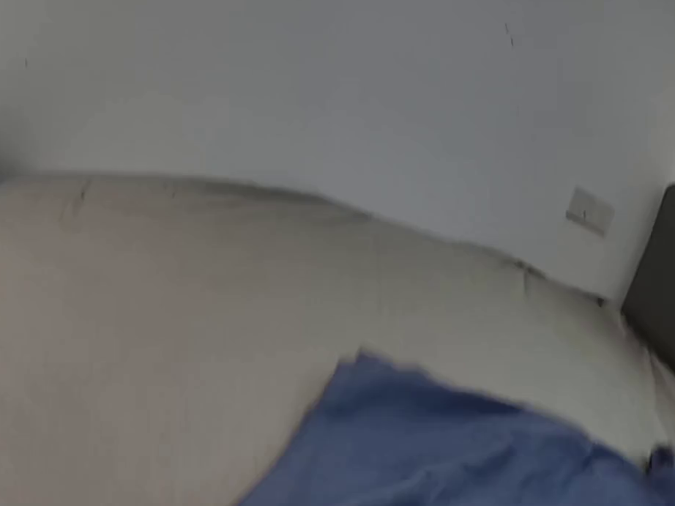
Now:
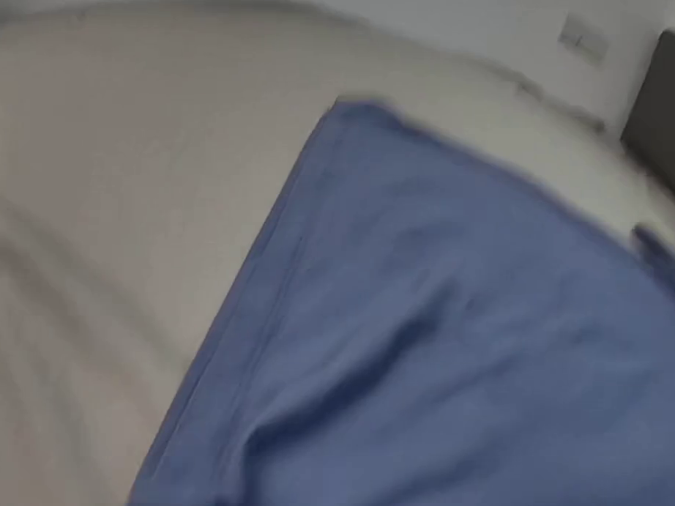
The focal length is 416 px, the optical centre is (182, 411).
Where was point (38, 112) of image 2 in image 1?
out of view
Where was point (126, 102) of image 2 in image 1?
[79, 406]
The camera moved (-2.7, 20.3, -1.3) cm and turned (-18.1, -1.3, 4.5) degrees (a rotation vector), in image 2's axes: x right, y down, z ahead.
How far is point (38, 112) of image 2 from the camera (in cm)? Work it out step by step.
Same point in image 1: out of view, so can't triangulate
Depth ≈ 33.7 cm
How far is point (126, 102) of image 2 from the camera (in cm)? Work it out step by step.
Same point in image 1: (79, 406)
Lens distortion: too large to triangulate
Depth ≈ 33.7 cm
